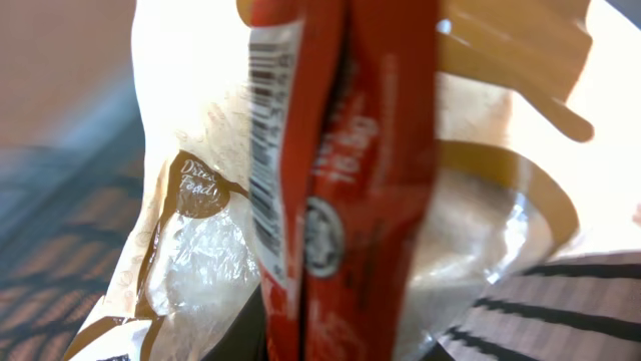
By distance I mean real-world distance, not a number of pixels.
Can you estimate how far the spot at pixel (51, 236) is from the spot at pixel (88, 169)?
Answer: 4.4 centimetres.
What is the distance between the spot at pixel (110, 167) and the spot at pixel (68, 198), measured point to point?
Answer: 2.5 centimetres.
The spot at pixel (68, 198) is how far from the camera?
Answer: 17.1 centimetres.
